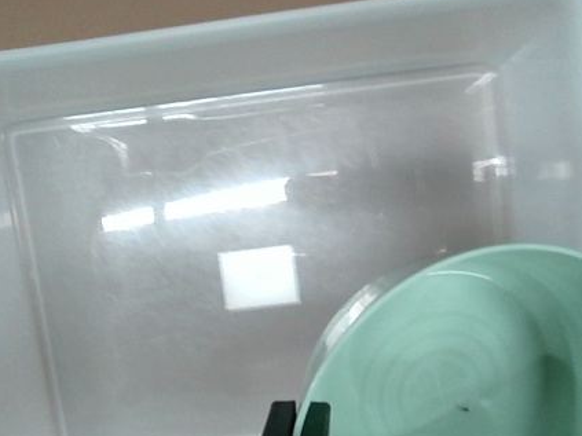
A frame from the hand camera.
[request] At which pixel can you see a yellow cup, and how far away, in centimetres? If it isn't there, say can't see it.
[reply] can't see it
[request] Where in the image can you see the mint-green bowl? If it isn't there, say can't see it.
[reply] (507, 399)
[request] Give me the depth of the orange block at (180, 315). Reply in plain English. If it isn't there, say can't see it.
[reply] can't see it
